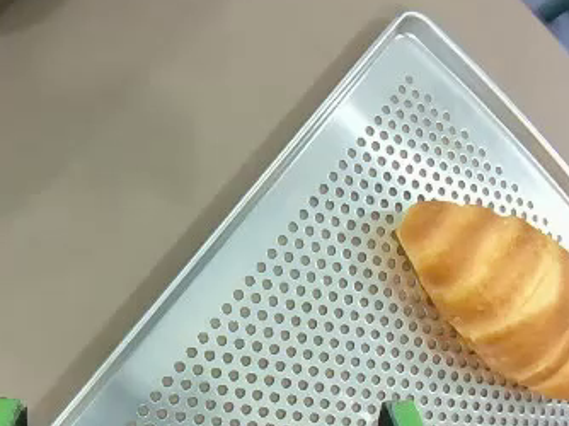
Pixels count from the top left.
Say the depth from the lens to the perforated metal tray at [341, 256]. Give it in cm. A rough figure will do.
29
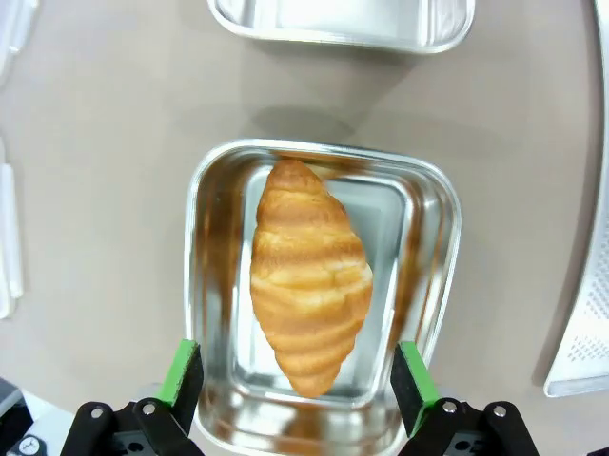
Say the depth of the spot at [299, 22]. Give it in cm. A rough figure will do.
17
